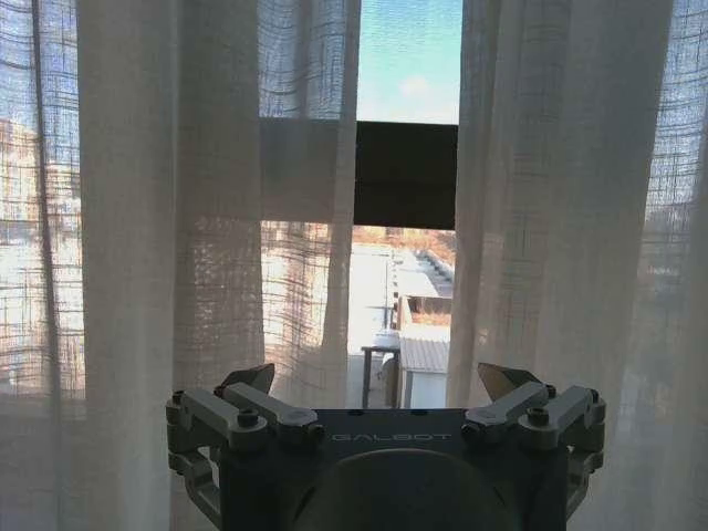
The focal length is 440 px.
The surface at [126, 198] and the surface at [144, 199]: distance (centimetres)? Digits only. 1.5
Find the depth of the surface at [102, 352]. [centimetres] Digits only. 42.1
Estimate the real-world distance between the surface at [102, 352] and the surface at [183, 128]. [centimetres] Digits only. 23.1
Does the surface at [183, 128] fall at a range of less than 20 centimeters from the camera? (yes/no) no
Depth of the surface at [170, 153] from the viewer (centimetres)? Digits only. 42.8
How long would a straight line from the surface at [93, 155] to the surface at [185, 190] be (centimetres)? Digits only. 8.4
What's the range from the camera to the surface at [185, 190] (centimetres)? Digits only. 42.4
What's the depth of the surface at [144, 199] in this frame (centimetres)? Digits only. 41.5
